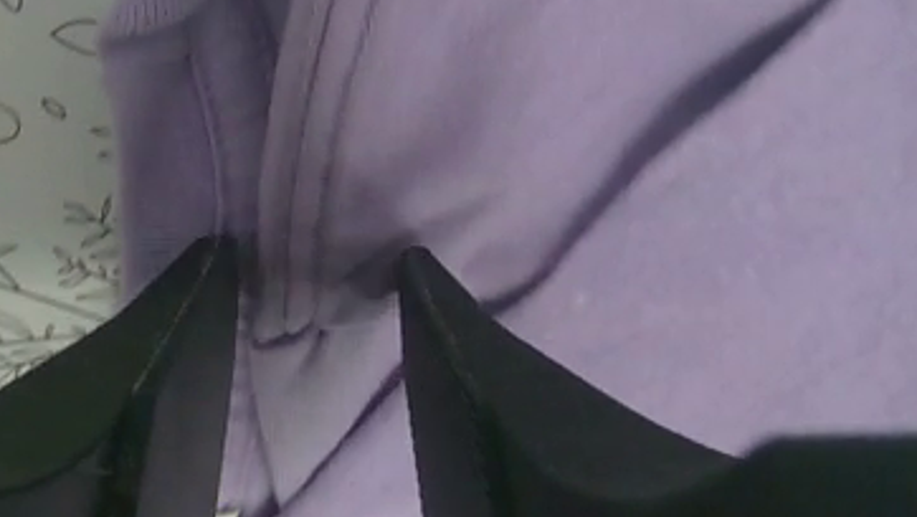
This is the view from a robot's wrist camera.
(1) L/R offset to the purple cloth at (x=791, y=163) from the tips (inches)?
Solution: right: 3.0
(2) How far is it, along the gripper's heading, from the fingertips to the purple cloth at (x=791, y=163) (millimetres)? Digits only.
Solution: 15
